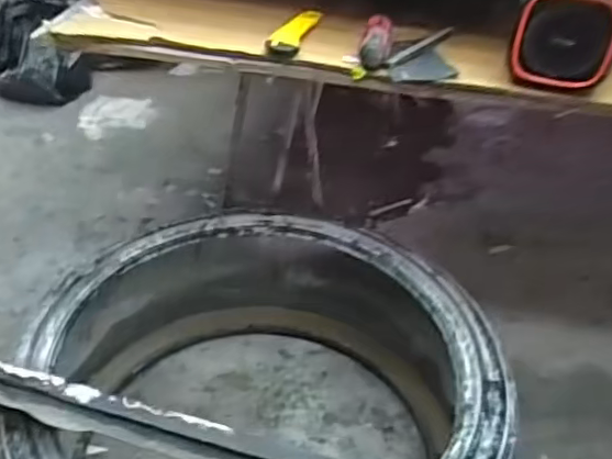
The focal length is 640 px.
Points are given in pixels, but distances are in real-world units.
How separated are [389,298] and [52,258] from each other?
665mm

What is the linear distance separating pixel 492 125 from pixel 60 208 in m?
1.101

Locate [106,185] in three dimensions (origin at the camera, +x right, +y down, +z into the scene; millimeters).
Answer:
(-463, -103, 1468)

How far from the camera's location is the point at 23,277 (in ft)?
3.984

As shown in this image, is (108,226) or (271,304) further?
(108,226)

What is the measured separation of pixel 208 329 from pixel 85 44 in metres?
0.532

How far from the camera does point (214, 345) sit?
1.109 meters

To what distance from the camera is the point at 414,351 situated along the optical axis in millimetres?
1049

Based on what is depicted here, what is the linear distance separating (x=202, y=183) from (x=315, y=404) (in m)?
0.640

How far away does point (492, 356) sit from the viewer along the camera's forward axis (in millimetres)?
785

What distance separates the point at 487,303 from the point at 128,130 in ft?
3.231

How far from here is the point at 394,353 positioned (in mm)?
1064

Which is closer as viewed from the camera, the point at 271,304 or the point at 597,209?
the point at 271,304

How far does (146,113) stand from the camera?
173.9 centimetres

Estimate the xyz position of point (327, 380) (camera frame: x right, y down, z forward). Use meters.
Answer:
(0.036, 0.250, 1.059)

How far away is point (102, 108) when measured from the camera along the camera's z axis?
5.743 feet

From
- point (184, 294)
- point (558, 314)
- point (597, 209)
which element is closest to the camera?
point (184, 294)

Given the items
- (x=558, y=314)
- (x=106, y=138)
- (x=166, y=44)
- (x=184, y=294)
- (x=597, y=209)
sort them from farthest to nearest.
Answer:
(x=106, y=138), (x=597, y=209), (x=558, y=314), (x=184, y=294), (x=166, y=44)

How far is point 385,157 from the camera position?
5.080 feet

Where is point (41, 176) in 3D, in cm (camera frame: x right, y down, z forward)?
(-62.6, -12.7, 148.8)

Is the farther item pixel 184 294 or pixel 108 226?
pixel 108 226

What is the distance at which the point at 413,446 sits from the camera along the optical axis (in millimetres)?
952

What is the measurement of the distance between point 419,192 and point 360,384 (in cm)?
51.8
